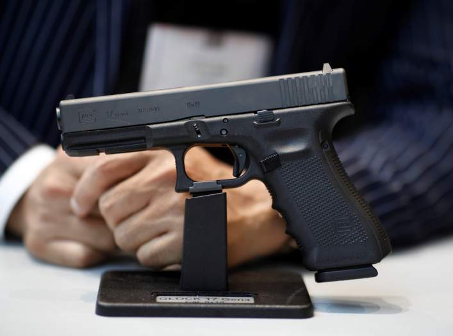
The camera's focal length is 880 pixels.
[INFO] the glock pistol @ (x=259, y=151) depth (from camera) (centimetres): 57.1
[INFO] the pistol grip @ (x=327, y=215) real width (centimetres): 5.1
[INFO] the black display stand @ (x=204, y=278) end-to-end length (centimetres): 13.1
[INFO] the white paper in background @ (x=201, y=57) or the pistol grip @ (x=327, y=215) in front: pistol grip
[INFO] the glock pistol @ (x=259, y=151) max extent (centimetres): 22.4
